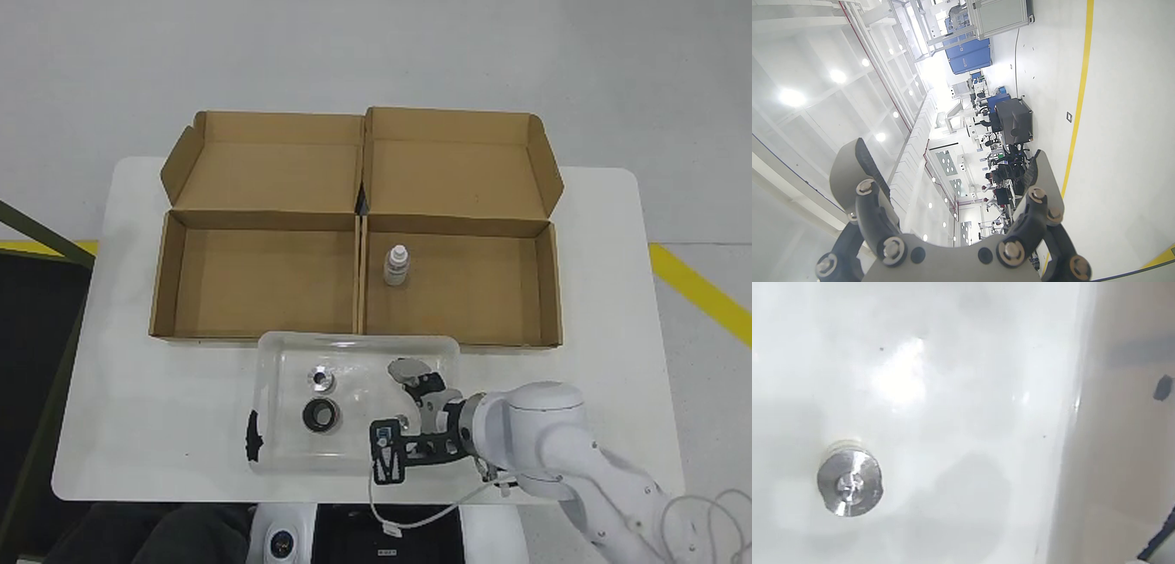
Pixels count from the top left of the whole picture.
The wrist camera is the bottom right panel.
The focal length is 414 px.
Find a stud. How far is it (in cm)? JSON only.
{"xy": [851, 484], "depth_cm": 15.0}
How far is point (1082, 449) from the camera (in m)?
0.210
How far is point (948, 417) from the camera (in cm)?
20.2
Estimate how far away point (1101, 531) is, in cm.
19.0
